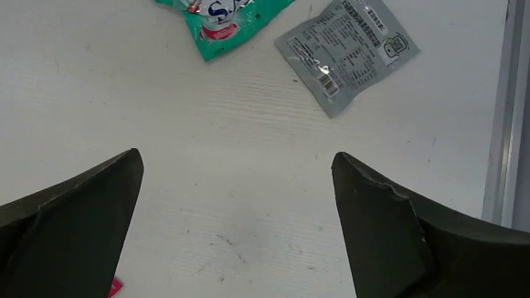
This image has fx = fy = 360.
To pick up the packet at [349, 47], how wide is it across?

Roughly 10.6 cm

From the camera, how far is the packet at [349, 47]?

Roughly 33.2 cm

